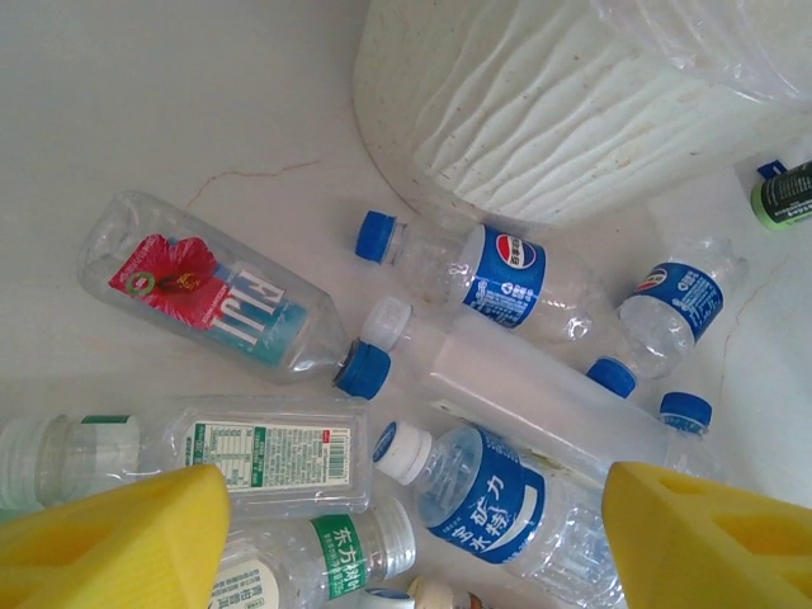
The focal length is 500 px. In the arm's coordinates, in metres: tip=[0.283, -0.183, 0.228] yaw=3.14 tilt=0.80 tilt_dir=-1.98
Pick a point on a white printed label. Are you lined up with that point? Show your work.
White printed label: pixel (260, 457)
Spot straight below the gripper: (293, 462)
Error right in the picture ~ -0.015 m
Error up in the picture ~ 0.003 m
Picture right, in the arm's axes = (cos(yaw), sin(yaw)) = (cos(3.14), sin(3.14)) = (-1.000, 0.002)
Picture up, in the arm's axes = (-sin(yaw), cos(yaw)) = (-0.002, -1.000)
Move = error right * picture right + error up * picture up = -0.015 * (-1.000, 0.002) + 0.003 * (-0.002, -1.000) = (0.015, -0.003) m
Goal = tip + move = (0.283, -0.183) + (0.015, -0.003) = (0.298, -0.186) m
Length of the move = sqrt(0.015**2 + (-0.003)**2) = 0.015 m
Lined up (within 0.02 m)? 0.015 < 0.02, so yes
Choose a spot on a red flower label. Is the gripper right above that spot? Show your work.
Red flower label: pixel (170, 275)
Spot straight below the gripper: (293, 462)
Error right in the picture ~ -0.061 m
Error up in the picture ~ 0.087 m
Picture right, in the arm's axes = (cos(yaw), sin(yaw)) = (cos(3.14), sin(3.14)) = (-1.000, 0.002)
Picture up, in the arm's axes = (-sin(yaw), cos(yaw)) = (-0.002, -1.000)
Move = error right * picture right + error up * picture up = -0.061 * (-1.000, 0.002) + 0.087 * (-0.002, -1.000) = (0.061, -0.087) m
Goal = tip + move = (0.283, -0.183) + (0.061, -0.087) = (0.344, -0.270) m
Length of the move = sqrt(0.061**2 + (-0.087)**2) = 0.106 m
Lined up (within 0.02 m)? 0.106 >= 0.02, so no
